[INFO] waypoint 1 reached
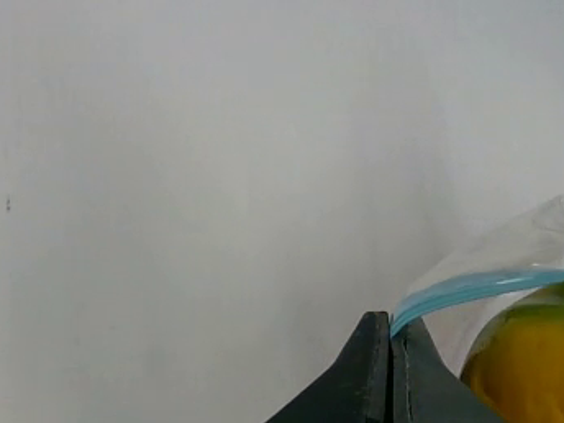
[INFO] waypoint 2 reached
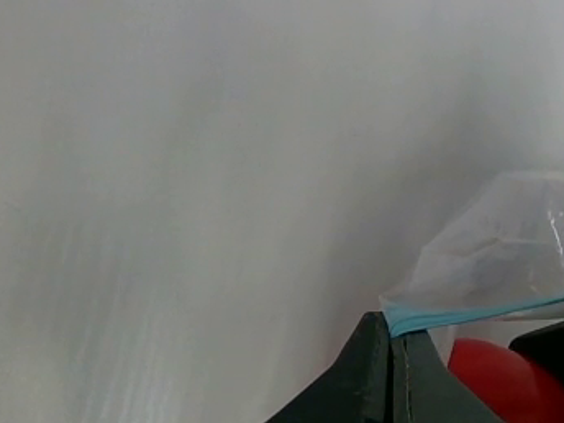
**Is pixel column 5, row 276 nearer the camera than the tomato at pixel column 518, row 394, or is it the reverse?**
the tomato at pixel column 518, row 394

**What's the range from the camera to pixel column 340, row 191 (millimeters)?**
236 millimetres

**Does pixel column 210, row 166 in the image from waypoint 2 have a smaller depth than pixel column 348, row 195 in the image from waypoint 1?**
yes

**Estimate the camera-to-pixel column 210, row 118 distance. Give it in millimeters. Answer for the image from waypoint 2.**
227 millimetres

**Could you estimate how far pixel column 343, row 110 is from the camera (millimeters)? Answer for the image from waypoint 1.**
352 millimetres

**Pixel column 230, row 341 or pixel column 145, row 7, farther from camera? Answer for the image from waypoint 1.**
pixel column 145, row 7

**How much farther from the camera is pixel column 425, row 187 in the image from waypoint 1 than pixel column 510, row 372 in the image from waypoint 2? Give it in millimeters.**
166 millimetres

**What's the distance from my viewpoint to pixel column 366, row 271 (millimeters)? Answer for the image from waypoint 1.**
321 millimetres

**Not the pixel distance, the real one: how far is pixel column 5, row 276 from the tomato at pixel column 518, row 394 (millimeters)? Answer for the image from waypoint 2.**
157 millimetres

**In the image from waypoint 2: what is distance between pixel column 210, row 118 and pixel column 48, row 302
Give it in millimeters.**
78 millimetres

